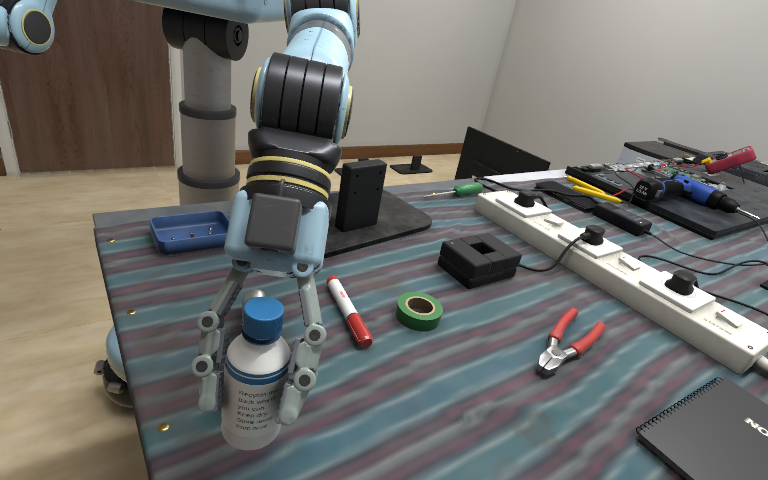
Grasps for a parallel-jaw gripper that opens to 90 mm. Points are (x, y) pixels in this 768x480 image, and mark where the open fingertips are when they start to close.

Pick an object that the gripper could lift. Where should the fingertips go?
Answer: [[322, 311], [367, 311]]

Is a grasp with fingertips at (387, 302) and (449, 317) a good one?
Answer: Yes

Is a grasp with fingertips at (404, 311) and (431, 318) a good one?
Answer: No

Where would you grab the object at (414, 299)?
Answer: [[388, 306], [447, 322]]

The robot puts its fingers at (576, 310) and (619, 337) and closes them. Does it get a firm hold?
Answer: No

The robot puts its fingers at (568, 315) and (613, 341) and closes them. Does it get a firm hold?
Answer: No

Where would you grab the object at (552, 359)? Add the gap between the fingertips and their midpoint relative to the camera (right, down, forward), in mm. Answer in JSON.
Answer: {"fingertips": [[541, 331], [592, 359]], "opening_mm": 71, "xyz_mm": [247, 143, 614]}

